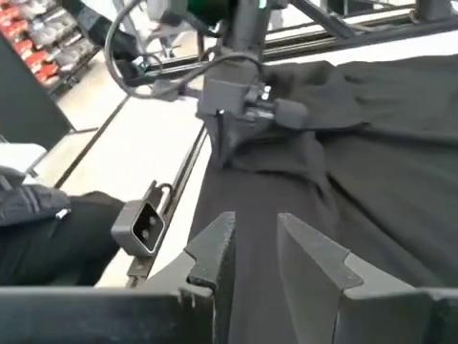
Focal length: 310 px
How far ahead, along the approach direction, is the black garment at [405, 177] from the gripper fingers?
It's 0.200m.
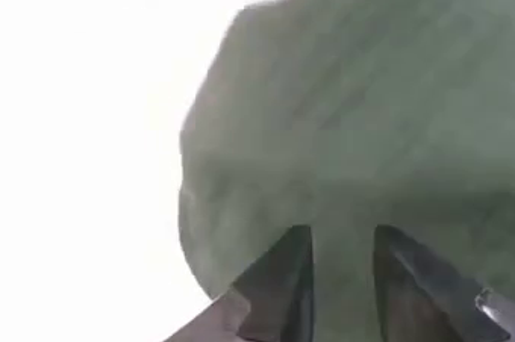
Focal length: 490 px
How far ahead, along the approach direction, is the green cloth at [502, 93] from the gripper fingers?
It's 0.013m.
